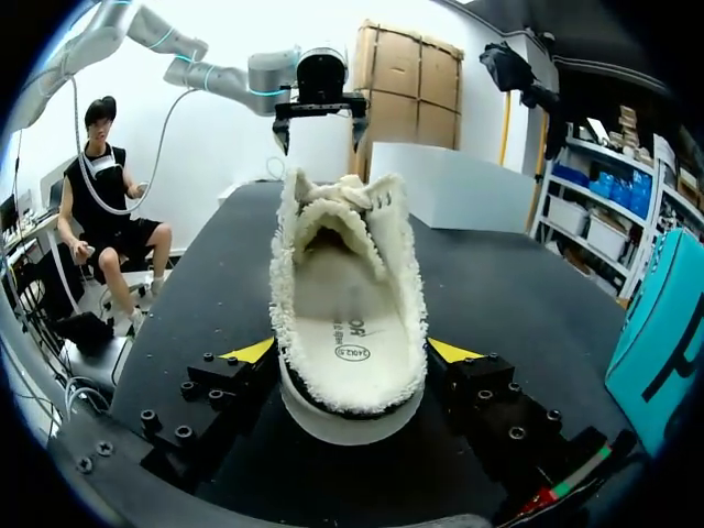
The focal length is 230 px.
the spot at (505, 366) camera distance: 7 cm.
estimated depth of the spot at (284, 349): 9 cm.
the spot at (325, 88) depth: 27 cm.
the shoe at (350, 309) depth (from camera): 14 cm.
